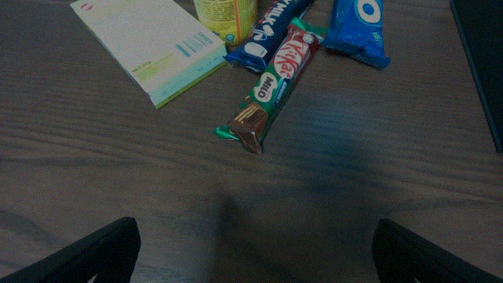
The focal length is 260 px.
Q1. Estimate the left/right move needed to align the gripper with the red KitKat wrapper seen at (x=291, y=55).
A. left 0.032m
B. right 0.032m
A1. B.

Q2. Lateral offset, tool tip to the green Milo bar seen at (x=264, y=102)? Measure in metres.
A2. Right 0.009m.

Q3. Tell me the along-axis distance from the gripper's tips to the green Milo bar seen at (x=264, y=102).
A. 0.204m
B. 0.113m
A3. B.

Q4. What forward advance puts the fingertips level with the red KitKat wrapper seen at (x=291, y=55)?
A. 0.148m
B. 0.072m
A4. A.

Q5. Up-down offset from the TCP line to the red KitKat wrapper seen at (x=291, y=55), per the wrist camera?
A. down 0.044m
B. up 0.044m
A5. B.

